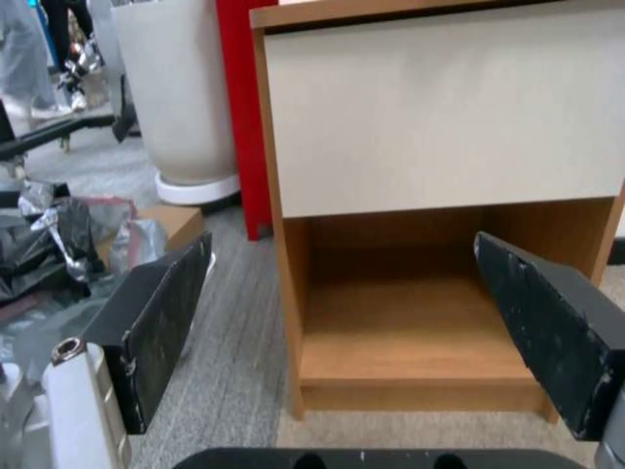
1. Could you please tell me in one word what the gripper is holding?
Nothing
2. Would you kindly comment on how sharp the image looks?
The image is somewhat soft, with fine details slightly blurred.
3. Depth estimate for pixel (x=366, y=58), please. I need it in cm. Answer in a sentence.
The camera sees pixel (x=366, y=58) at a depth of 30.7 centimeters.
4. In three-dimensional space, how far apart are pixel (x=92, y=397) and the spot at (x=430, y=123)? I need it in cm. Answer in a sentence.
The estimated distance from the spot at (x=430, y=123) to pixel (x=92, y=397) is 32.8 centimeters.
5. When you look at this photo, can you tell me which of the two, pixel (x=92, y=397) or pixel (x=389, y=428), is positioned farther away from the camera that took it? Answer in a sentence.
From the camera's viewpoint, the farther of pixel (x=92, y=397) and pixel (x=389, y=428) is pixel (x=389, y=428).
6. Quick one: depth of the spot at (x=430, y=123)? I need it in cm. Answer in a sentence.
Looking through the camera, the spot at (x=430, y=123) is about 32.6 centimeters away.
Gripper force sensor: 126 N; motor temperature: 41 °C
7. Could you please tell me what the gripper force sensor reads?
126 N
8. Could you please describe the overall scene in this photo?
An open gripper with two dark fingers faces a wooden cabinet that has a pale front panel above an empty open compartment. To the left are a large pale pot on a white saucer, a red upright object and a pile of plastic bags on a grey floor. Parts of other equipment can be seen in the background at the upper left.
